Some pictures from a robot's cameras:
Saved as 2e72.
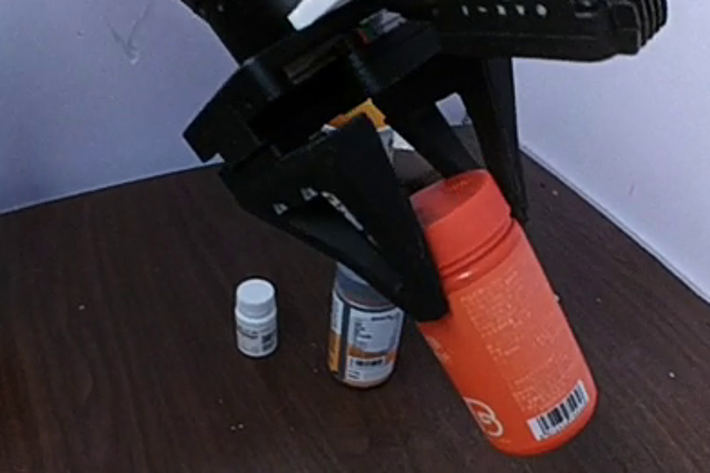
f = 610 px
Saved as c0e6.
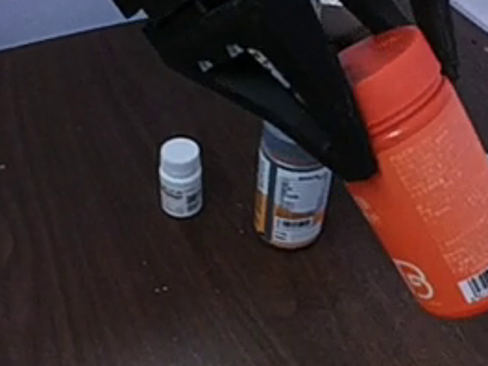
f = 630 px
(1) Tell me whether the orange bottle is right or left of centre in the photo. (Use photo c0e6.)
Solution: Right.
